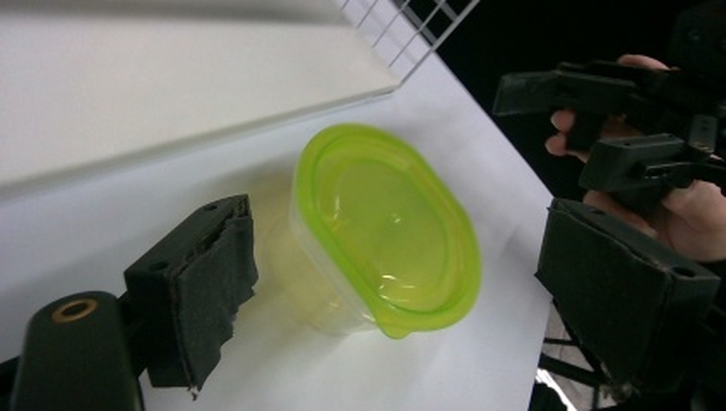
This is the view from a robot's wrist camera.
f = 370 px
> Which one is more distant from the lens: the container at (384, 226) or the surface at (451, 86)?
That's the surface at (451, 86).
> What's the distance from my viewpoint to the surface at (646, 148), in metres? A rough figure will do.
It's roughly 0.16 m from the lens.
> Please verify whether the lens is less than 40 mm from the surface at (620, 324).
Nope.
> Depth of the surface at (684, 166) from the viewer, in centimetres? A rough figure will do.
17 cm from the camera.
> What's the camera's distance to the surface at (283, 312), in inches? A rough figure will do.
7 in from the camera.
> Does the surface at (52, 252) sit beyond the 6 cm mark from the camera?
Yep.
